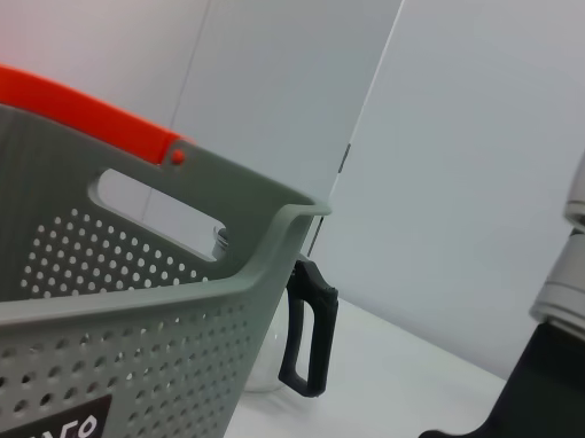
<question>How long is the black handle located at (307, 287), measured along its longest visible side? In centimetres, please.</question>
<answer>10.8 cm</answer>
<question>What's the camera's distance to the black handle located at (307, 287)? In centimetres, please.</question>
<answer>55.5 cm</answer>
